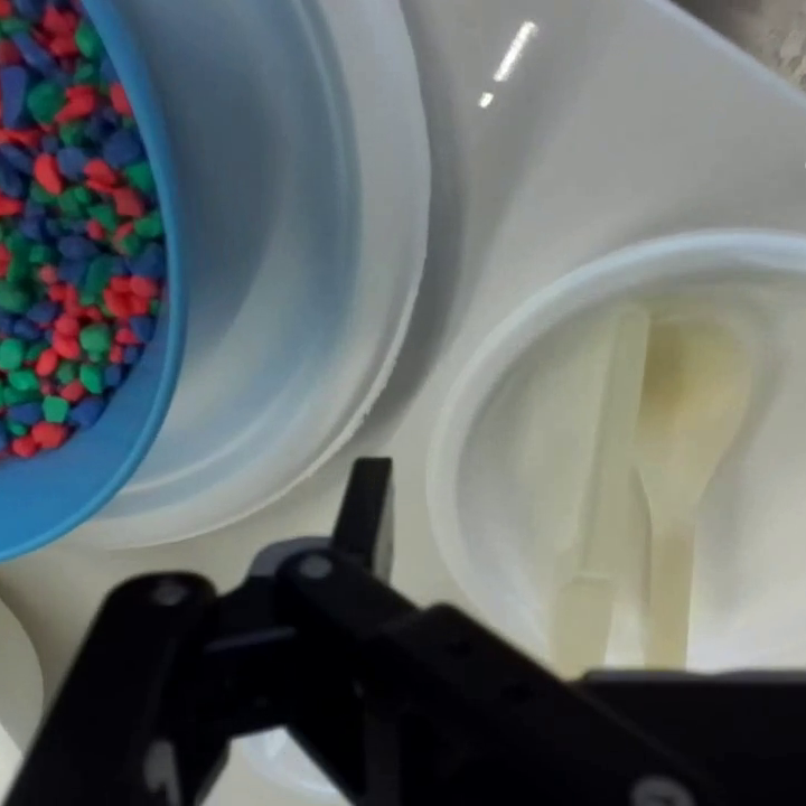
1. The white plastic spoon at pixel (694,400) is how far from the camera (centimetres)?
21.8 centimeters
